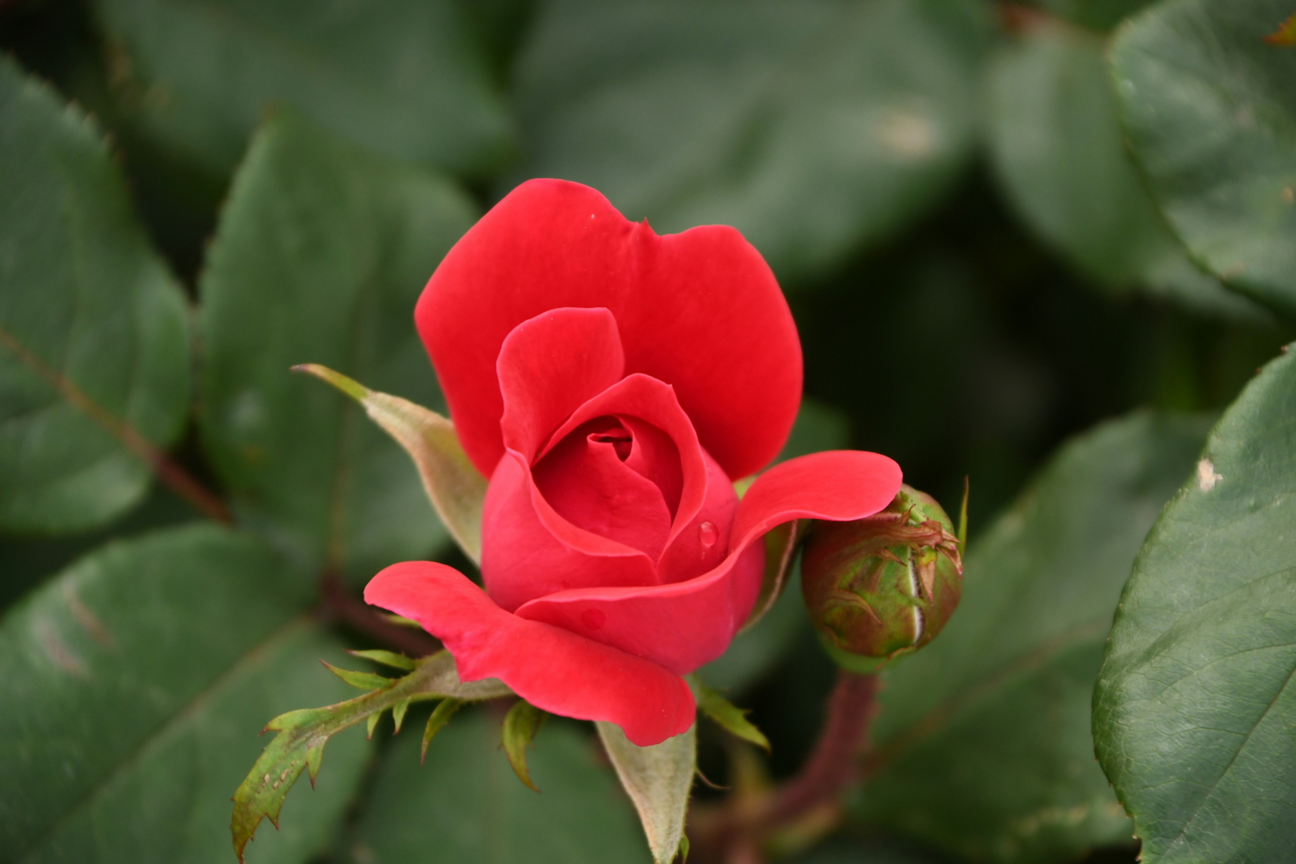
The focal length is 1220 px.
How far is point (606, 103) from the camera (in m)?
0.219
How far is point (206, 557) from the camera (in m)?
0.157
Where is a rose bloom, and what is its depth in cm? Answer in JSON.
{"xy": [613, 452], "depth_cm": 10.5}
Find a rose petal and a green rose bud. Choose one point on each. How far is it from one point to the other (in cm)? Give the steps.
Rose petal: at (735, 581), depth ≈ 10.8 cm
Green rose bud: at (883, 581), depth ≈ 11.0 cm
Difference in the image plane ≈ 1.3 cm
Depth difference = 11.0 - 10.8 = 0.2 cm
Total distance = √(difference in the image plane² + depth difference²) = √(1.3² + 0.2²) = 1.3 cm
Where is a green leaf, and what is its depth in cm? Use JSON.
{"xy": [332, 310], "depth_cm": 16.4}
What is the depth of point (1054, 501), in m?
0.168
